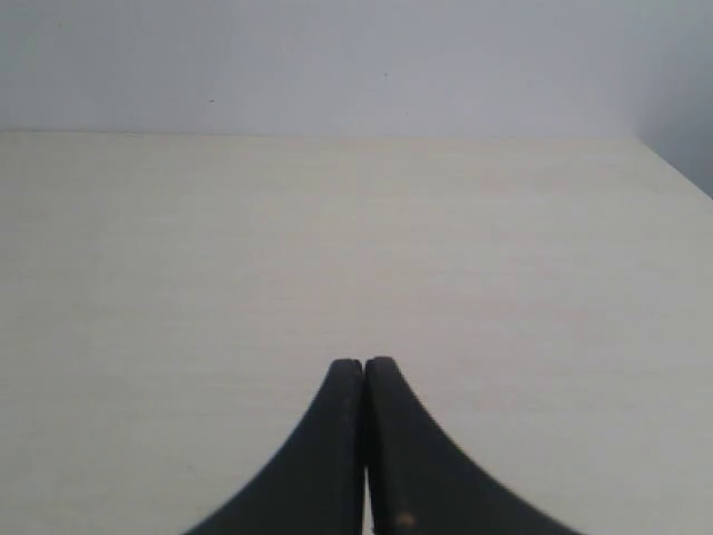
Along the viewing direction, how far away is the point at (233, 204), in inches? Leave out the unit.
20.8
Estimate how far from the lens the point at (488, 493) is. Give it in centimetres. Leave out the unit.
6.9
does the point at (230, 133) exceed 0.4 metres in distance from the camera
Yes.
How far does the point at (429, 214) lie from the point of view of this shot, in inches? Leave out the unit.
20.7
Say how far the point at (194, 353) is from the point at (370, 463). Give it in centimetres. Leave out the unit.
28.5
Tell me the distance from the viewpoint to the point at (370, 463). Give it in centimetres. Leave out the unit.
10.1
